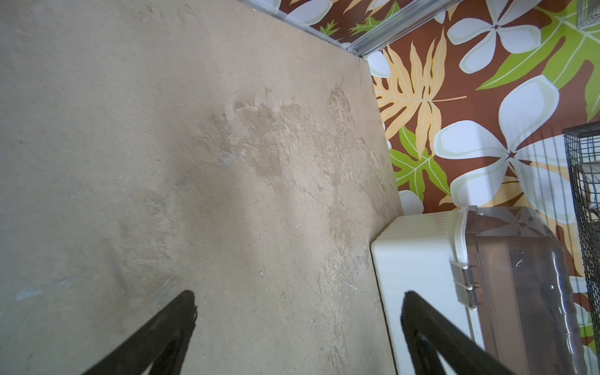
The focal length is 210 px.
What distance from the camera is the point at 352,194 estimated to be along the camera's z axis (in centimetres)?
35.3

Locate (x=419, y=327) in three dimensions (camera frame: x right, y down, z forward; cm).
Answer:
(4.7, 5.2, 8.2)

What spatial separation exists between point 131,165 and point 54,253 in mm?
57

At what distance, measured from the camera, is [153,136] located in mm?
150

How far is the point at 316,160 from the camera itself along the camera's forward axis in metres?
0.292

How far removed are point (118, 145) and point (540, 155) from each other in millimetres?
637

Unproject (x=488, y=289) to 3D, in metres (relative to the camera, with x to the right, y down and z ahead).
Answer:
(0.239, 0.123, 0.265)

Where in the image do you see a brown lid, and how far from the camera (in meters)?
(528,291), 0.246 meters

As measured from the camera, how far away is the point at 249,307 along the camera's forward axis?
7.29 inches

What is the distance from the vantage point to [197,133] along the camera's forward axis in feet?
0.571

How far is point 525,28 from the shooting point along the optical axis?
1.245 ft

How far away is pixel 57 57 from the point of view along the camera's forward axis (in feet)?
0.397

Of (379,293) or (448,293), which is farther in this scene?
(379,293)

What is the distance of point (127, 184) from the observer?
0.135m

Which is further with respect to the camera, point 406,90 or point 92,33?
point 406,90

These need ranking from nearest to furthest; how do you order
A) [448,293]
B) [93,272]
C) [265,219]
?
[93,272] → [265,219] → [448,293]

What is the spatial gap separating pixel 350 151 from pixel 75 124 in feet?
1.097

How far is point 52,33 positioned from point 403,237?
411 millimetres
